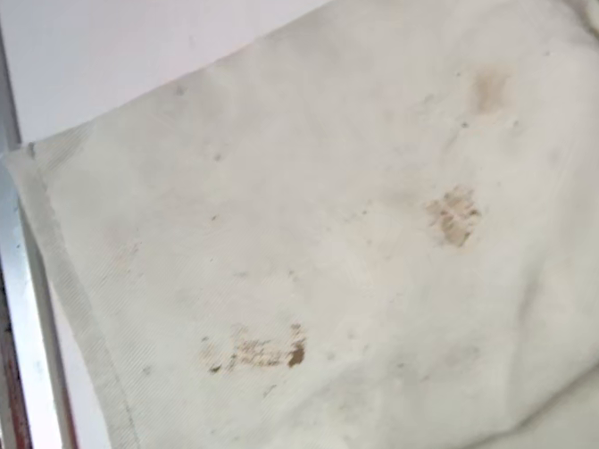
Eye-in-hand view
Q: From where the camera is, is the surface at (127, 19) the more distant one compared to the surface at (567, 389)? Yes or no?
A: yes
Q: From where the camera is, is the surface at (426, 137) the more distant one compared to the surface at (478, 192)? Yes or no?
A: yes
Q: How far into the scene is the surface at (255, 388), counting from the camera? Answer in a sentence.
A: I'd estimate 17.8 cm.
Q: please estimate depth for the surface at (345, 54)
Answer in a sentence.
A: I'd estimate 19.5 cm.
